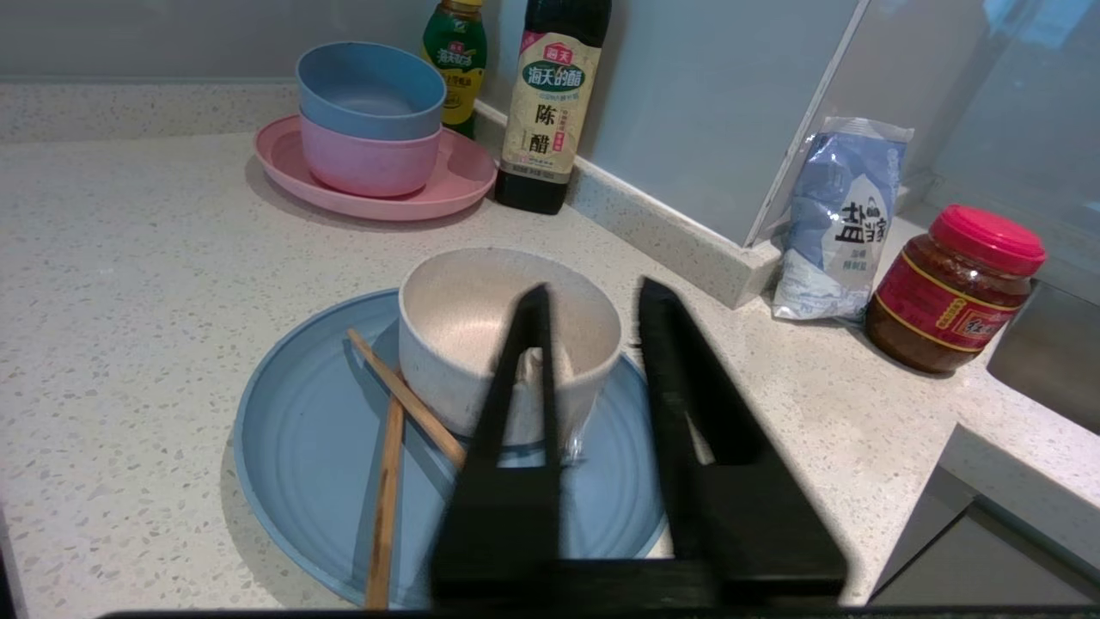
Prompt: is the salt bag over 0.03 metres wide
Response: Yes.

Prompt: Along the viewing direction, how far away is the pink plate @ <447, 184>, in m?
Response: 0.509 metres.

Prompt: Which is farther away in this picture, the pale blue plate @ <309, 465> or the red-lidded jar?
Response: The red-lidded jar.

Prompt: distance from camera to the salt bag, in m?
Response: 0.426 metres.

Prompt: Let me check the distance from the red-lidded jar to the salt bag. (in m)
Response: 0.090 metres.

